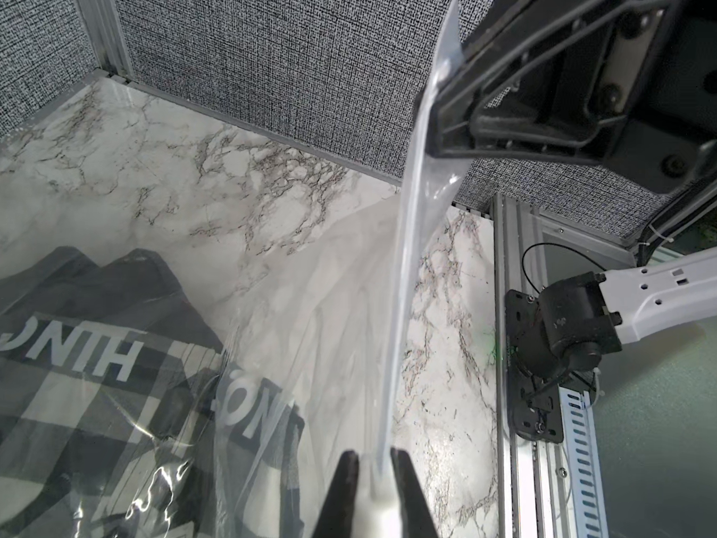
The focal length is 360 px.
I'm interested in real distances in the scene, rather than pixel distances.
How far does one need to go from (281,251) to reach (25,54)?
447mm

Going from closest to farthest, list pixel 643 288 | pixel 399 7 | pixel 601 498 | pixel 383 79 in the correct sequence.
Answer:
pixel 643 288 < pixel 601 498 < pixel 399 7 < pixel 383 79

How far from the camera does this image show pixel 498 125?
10.7 cm

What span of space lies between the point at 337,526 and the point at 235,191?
0.496 meters

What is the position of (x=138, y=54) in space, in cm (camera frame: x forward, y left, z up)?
(60.8, 37.1, 33.9)

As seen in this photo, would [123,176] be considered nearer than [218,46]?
Yes

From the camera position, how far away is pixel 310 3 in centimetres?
50.0

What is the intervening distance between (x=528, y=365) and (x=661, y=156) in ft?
1.271

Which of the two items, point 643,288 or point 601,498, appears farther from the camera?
point 601,498

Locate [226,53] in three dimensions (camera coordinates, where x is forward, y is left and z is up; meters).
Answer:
(0.579, 0.212, 0.326)

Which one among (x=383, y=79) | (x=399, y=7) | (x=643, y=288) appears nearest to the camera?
(x=643, y=288)

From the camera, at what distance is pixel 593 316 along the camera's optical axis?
35.5 centimetres

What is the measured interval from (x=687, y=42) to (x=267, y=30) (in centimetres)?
56.5

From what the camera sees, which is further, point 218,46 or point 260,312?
point 218,46

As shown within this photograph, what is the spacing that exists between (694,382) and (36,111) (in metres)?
1.032

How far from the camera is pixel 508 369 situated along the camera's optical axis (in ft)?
1.519

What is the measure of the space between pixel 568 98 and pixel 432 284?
0.402m

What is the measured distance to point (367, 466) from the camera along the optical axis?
0.076 metres

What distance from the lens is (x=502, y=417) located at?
1.423 feet

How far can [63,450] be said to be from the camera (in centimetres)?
23.9

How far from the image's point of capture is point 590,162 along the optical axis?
126mm

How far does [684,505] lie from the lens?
438 millimetres

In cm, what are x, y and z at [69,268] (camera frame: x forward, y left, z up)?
(38.8, 30.8, 0.1)
